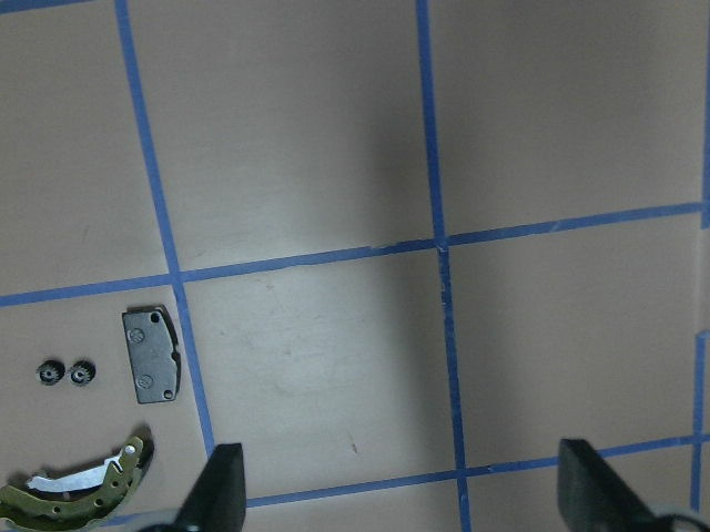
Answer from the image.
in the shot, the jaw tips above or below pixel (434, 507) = above
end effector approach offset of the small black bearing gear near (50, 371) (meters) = 0.303
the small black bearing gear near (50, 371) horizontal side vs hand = left
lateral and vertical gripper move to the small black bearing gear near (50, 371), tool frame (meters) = left by 0.297, down by 0.073
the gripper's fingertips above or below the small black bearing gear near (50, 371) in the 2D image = below
